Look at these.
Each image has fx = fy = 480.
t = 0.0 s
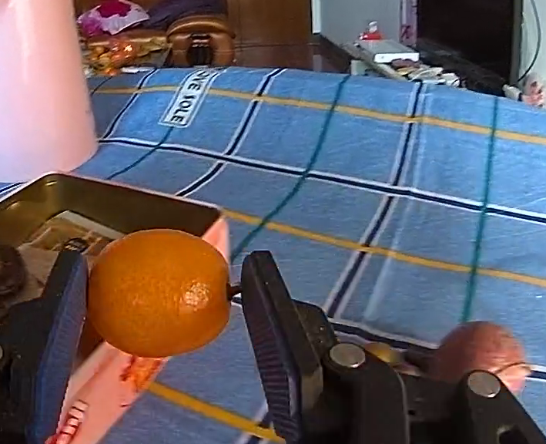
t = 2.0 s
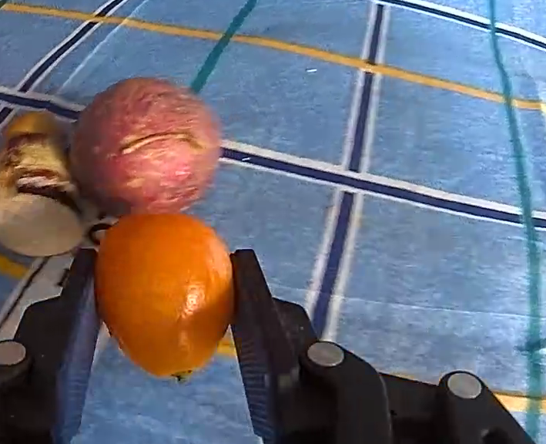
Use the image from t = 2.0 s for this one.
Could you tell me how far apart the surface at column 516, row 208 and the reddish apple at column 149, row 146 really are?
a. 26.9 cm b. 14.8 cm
b
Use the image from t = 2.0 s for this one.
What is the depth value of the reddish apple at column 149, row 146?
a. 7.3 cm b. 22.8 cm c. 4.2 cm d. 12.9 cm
d
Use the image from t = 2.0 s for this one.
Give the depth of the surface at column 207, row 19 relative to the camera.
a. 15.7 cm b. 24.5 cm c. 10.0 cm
b
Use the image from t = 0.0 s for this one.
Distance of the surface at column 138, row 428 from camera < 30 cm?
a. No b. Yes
b
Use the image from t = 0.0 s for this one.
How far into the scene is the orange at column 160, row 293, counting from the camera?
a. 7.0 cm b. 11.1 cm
b
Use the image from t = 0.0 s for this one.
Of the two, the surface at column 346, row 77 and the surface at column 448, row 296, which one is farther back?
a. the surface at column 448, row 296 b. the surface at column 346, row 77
b
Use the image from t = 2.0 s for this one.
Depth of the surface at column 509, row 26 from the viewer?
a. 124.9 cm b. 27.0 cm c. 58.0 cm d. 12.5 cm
b
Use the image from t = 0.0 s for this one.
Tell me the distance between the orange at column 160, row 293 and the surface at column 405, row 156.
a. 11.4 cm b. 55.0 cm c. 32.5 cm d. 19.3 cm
c
